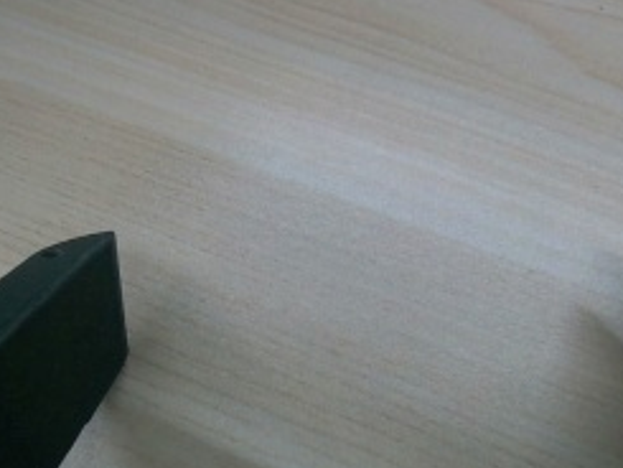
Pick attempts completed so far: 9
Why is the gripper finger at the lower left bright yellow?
The gripper finger at the lower left isn't bright yellow; it is very dark, close to black.

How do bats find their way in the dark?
Many bats make high-pitched calls and listen for the echoes that bounce back.

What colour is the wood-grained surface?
Pale beige

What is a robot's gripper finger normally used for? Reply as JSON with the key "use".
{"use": "gripping and holding objects"}

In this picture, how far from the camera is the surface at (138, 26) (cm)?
~13.5 cm.

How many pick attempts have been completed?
9 pick attempts

